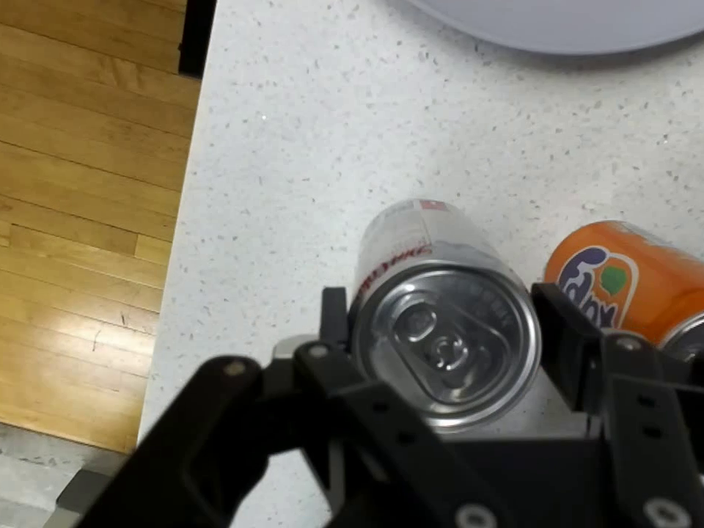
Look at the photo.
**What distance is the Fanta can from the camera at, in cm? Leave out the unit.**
18.9

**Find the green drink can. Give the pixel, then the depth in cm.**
not in this picture

